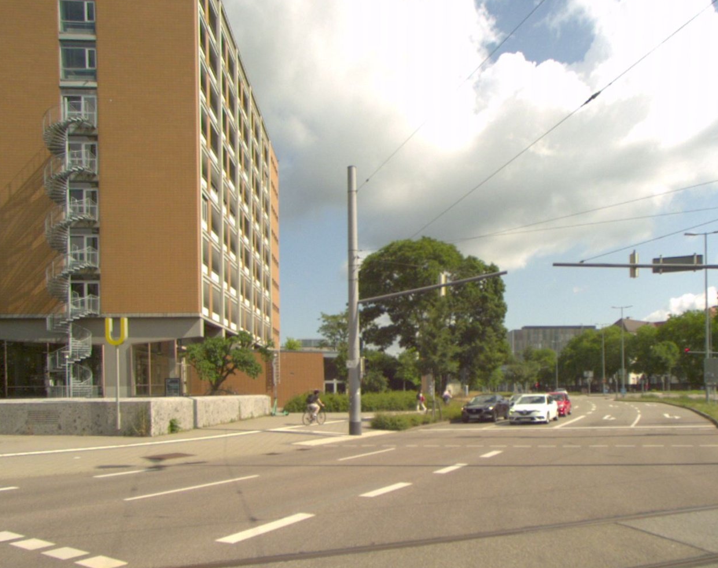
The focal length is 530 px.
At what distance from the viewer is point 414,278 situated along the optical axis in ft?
203

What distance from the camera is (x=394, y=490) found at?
8794mm

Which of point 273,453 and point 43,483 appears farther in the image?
point 273,453

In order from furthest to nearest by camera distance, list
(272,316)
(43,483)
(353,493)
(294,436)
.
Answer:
(272,316) → (294,436) → (43,483) → (353,493)

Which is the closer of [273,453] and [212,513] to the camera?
[212,513]

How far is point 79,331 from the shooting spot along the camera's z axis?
42.7m

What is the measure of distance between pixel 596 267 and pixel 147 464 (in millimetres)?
15483

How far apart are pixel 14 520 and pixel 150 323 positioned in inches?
1467

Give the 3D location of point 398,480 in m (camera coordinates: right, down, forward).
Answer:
(0.81, 3.88, 9.91)

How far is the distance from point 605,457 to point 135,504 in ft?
33.7

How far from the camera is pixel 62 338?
4260 centimetres

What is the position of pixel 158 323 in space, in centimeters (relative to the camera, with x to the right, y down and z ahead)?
(-1571, 334, 4281)

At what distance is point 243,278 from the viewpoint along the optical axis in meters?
59.9

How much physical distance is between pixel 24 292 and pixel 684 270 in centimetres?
4467

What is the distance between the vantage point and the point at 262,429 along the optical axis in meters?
23.2

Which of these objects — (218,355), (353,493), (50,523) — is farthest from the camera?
(218,355)

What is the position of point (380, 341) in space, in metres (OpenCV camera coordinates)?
(2.65, 6.67, 59.83)

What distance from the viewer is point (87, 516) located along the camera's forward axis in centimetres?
737

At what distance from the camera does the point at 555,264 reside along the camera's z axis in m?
18.7

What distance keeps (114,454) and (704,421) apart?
22.9 m

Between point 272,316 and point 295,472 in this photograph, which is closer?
point 295,472

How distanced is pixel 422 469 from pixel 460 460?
1749 millimetres

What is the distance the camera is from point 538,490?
7901mm
